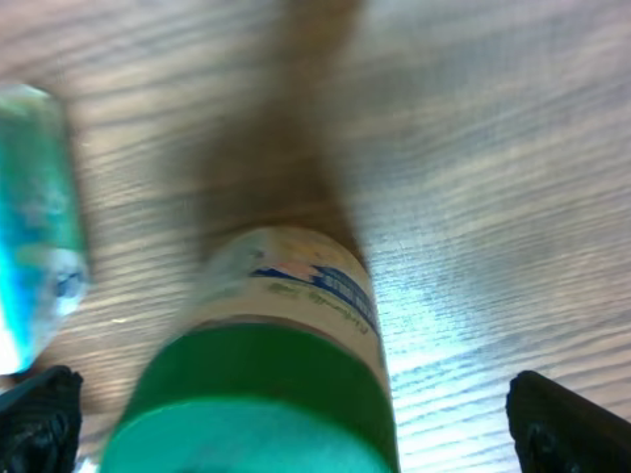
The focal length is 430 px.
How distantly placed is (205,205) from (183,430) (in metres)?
0.09

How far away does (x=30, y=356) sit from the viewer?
0.399ft

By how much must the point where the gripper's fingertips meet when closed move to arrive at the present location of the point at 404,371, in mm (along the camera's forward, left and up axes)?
(82, -39, -21)

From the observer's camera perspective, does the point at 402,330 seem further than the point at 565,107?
Yes

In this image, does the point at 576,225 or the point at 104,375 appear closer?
the point at 576,225

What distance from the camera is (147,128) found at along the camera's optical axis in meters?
0.14

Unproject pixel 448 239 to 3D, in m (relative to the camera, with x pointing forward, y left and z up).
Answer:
(0.154, -0.048, -0.001)

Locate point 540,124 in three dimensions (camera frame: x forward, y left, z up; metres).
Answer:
(0.137, -0.072, 0.036)

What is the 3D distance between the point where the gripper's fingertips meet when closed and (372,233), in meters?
0.07

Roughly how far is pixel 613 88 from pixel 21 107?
6.99 inches

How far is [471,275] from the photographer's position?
0.522 feet

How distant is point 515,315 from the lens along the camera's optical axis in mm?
165

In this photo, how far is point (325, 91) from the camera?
0.14 metres

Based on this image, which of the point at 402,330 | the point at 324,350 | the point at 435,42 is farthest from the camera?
the point at 402,330

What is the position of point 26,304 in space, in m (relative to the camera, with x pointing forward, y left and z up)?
(0.118, 0.082, -0.019)

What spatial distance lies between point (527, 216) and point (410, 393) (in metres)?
0.09

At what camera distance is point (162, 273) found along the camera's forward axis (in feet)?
0.53

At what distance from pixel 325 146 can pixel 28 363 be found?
0.366 feet

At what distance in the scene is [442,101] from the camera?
0.14m

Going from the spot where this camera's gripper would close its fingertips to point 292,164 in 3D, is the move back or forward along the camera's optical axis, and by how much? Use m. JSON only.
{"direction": "forward", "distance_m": 0.049}

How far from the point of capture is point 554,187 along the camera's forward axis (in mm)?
145

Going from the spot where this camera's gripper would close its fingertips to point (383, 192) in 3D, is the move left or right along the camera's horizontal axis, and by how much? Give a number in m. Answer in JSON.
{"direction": "right", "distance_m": 0.026}

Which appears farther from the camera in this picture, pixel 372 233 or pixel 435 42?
pixel 372 233

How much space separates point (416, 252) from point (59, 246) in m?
0.12

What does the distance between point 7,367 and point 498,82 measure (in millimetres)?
168

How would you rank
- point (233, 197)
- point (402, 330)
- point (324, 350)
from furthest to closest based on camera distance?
point (402, 330) → point (233, 197) → point (324, 350)

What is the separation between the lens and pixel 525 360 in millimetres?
174
